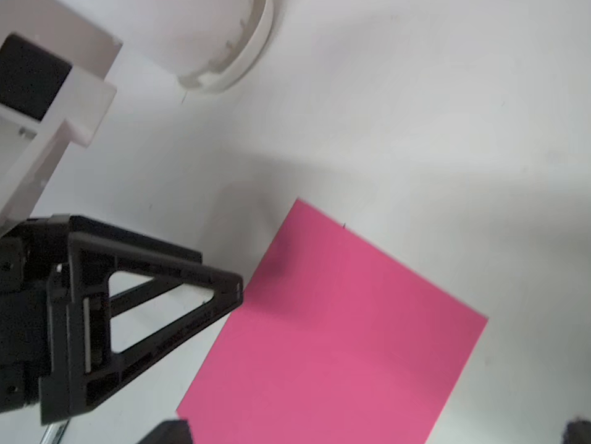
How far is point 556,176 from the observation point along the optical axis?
6.59 inches

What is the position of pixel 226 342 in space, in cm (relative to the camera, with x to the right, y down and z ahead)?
(-3.9, 6.9, 27.3)

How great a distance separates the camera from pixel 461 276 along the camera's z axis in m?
0.183

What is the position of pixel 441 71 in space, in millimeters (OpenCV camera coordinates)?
(87, -83, 230)

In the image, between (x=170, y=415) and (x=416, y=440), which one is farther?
(x=170, y=415)

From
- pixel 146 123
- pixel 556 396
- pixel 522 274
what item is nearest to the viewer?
pixel 556 396

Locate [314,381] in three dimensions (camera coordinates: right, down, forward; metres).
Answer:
(0.012, 0.076, 0.220)

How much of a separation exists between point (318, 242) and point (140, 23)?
0.206m

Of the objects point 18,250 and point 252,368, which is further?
point 252,368

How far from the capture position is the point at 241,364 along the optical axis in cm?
25.9

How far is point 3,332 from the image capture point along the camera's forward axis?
6.81 inches

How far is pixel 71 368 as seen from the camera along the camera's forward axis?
17.0 cm

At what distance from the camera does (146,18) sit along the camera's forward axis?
0.320 meters

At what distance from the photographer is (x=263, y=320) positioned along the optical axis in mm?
258

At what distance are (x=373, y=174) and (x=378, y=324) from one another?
8.1 centimetres

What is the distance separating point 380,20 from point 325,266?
167mm

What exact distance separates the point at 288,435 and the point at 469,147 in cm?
16.6

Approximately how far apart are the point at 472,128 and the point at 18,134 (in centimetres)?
21.3

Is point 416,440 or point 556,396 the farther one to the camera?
point 416,440

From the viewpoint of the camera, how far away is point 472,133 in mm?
203

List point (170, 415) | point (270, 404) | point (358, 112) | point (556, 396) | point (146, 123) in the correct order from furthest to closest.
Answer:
1. point (146, 123)
2. point (170, 415)
3. point (358, 112)
4. point (270, 404)
5. point (556, 396)

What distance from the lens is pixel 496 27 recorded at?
0.215 m

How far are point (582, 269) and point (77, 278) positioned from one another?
192 millimetres
